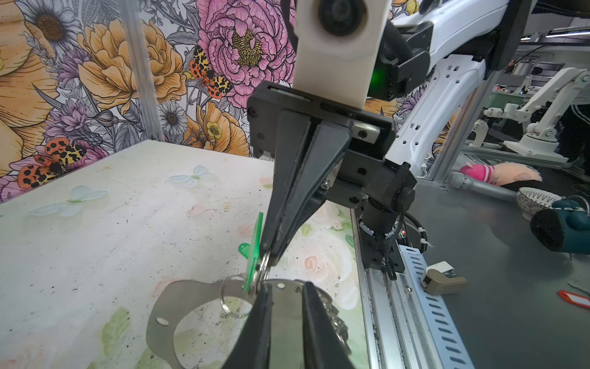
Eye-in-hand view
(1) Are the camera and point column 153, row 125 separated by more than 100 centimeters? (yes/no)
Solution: No.
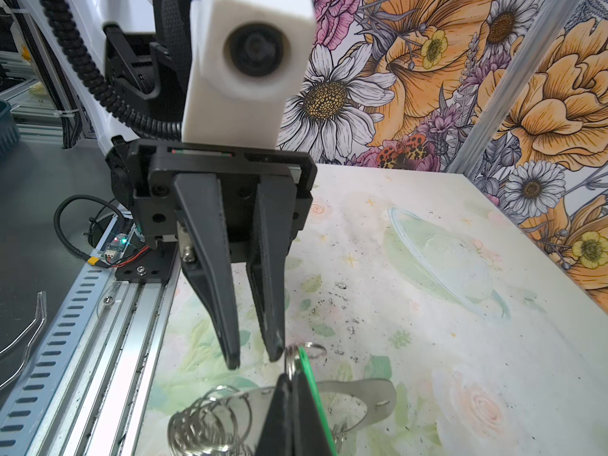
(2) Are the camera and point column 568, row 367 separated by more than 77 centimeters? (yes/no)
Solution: No.
